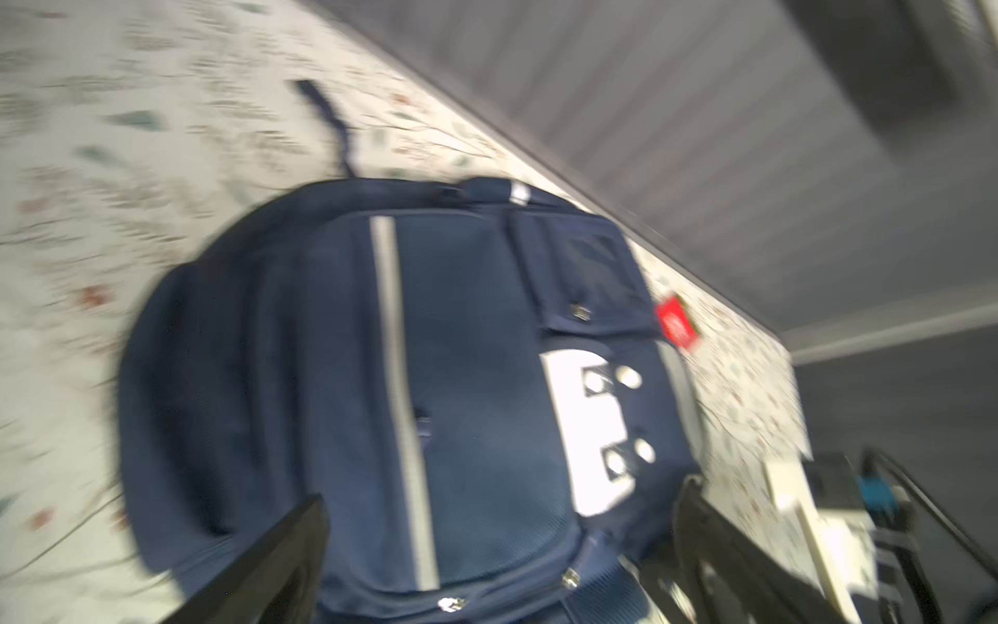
Prompt: Tell me whether the jaws would still fall short of the bag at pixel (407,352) once pushed 30 cm along their axis.
Response: no

Prompt: Do we move right or left to line up with the bag?
Response: left

